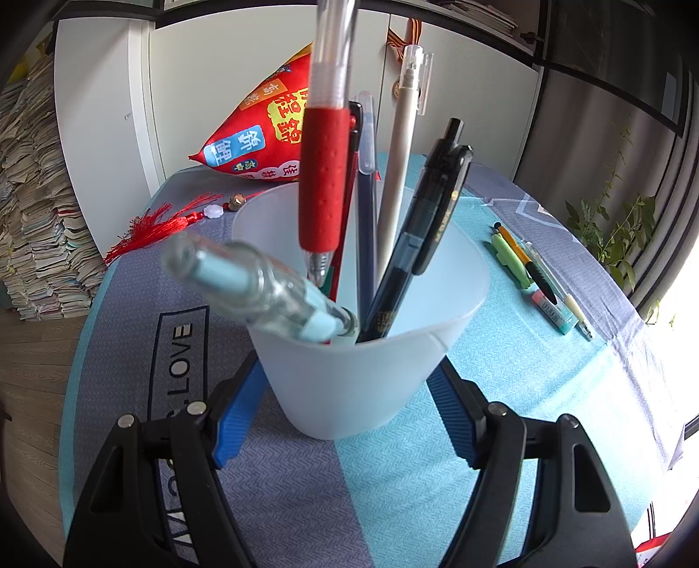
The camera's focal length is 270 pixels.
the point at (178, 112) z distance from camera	40 centimeters
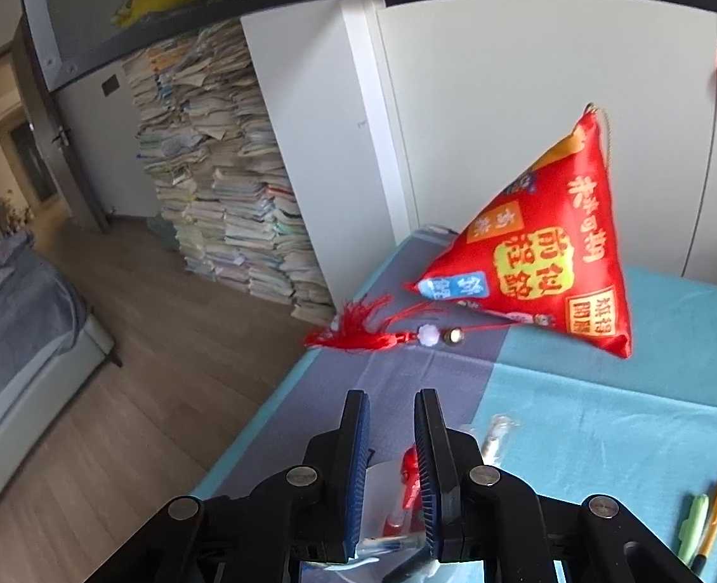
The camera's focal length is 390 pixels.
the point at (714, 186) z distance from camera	38 centimeters
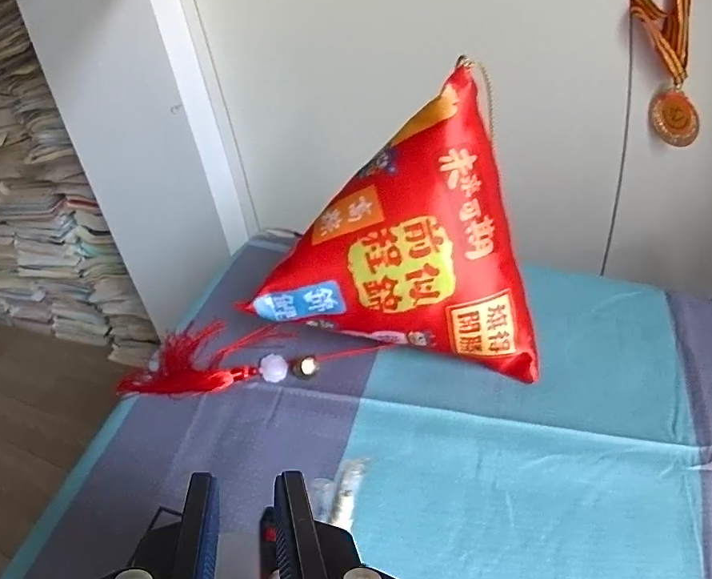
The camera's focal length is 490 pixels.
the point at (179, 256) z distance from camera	76 centimeters
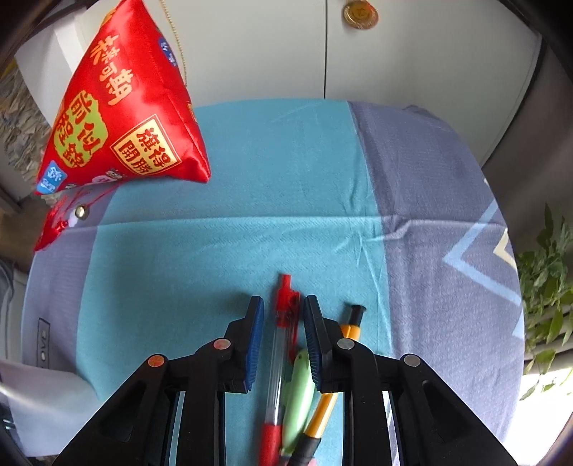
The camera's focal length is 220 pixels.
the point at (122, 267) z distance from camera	14 centimeters
